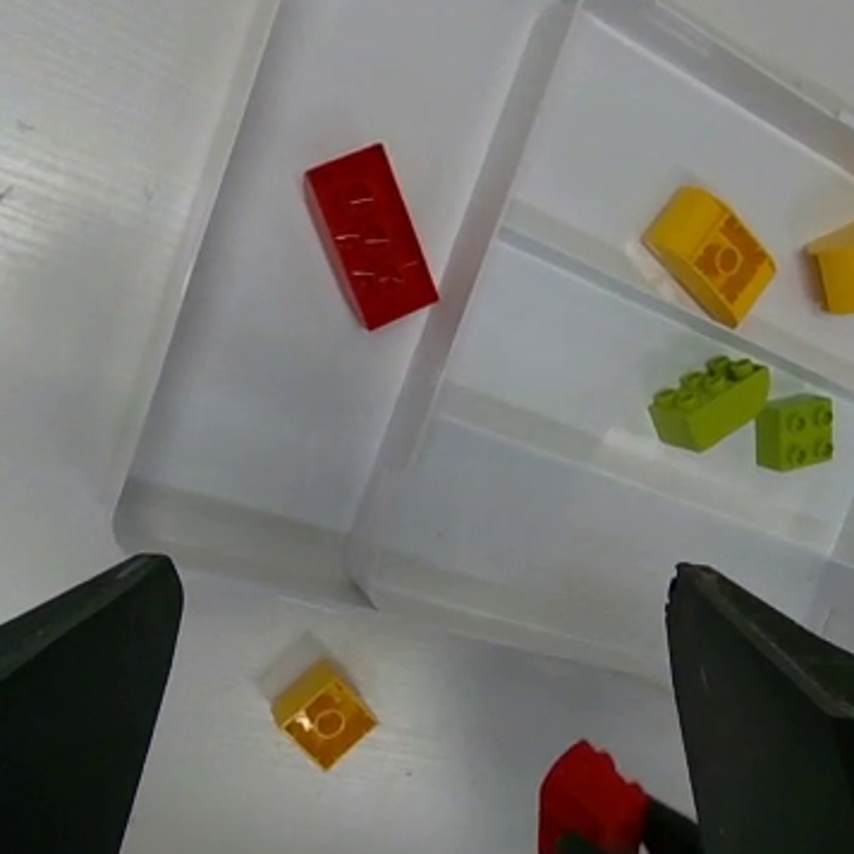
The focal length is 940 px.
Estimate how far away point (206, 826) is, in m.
0.406
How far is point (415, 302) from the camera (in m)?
0.368
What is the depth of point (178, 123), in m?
0.343
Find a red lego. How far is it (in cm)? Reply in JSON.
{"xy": [371, 235], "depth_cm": 35.8}
